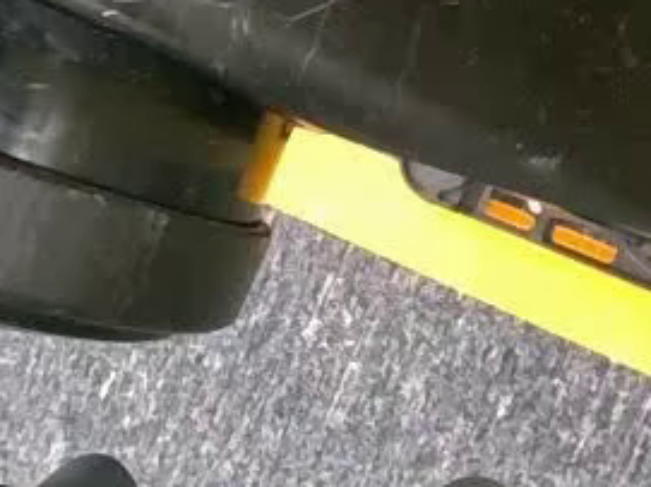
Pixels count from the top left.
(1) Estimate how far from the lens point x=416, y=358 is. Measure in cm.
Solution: 57.6 cm
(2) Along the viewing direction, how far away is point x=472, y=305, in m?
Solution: 0.568 m
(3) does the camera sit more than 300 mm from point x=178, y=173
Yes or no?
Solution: no
